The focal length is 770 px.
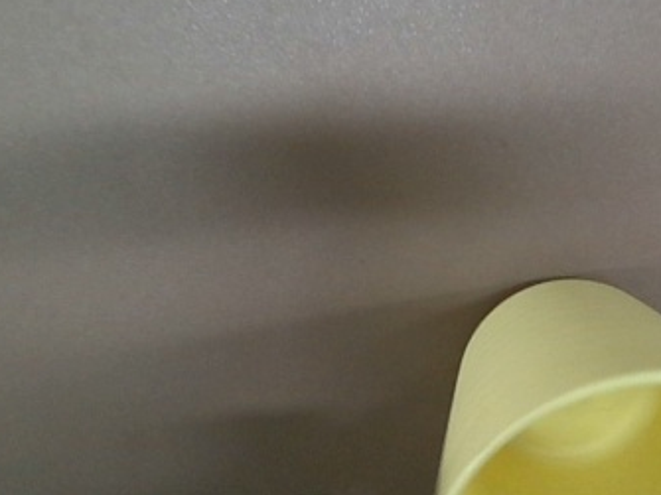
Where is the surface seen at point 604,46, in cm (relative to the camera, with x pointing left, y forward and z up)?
(-6.7, 18.0, 5.0)

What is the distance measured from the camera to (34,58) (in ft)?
0.63

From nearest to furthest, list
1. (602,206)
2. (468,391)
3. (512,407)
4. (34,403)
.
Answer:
(512,407) < (468,391) < (602,206) < (34,403)

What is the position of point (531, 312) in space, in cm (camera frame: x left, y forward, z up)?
(-4.7, 17.5, -1.5)

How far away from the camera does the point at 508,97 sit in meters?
0.18

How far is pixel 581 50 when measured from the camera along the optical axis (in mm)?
181

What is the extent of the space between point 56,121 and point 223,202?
43mm

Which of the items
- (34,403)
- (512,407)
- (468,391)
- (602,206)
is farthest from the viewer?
(34,403)

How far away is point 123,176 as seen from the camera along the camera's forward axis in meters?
0.20

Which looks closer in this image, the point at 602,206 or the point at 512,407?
the point at 512,407

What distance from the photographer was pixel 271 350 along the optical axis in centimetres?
20.7

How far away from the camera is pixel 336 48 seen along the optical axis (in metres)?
0.18

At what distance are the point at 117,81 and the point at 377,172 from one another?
6.5 centimetres

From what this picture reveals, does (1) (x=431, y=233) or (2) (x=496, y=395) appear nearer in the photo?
(2) (x=496, y=395)

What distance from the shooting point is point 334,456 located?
21.4cm

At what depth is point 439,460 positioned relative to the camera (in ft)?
0.70

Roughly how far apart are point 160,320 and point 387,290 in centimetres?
5.9

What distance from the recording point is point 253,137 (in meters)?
0.19

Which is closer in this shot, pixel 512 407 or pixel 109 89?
pixel 512 407

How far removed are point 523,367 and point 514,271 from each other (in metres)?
0.06

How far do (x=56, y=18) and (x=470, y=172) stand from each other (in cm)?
10.3

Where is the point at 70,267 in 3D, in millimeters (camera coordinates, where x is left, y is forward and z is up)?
(64, 204, -5)
